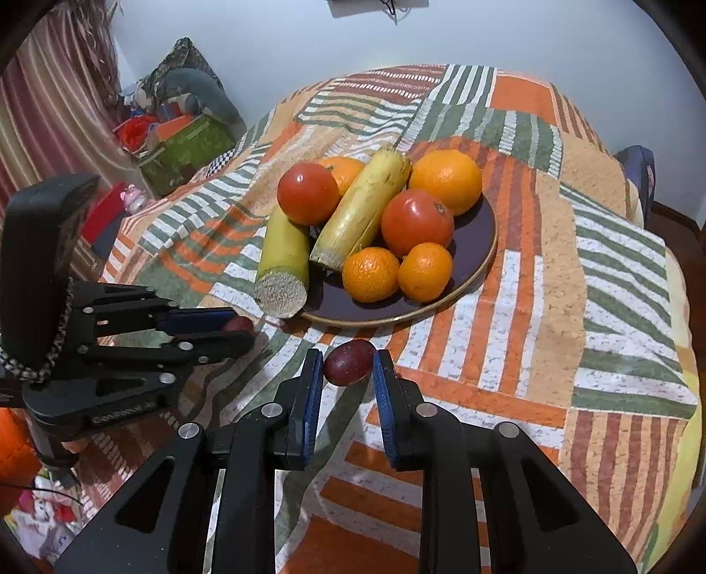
For point (277, 207) versus point (234, 75), closer to the camera is point (277, 207).
As for point (399, 370) and point (302, 413), the farther away is point (399, 370).
The camera is separated from point (137, 156) by 108.4 cm.
The vector from point (392, 92) to point (137, 156) has a length of 153.3 cm.
From the viewpoint of this photo, point (392, 92) is 37.2 cm away.
Measured from the camera, point (380, 304) is 17.0 cm away.
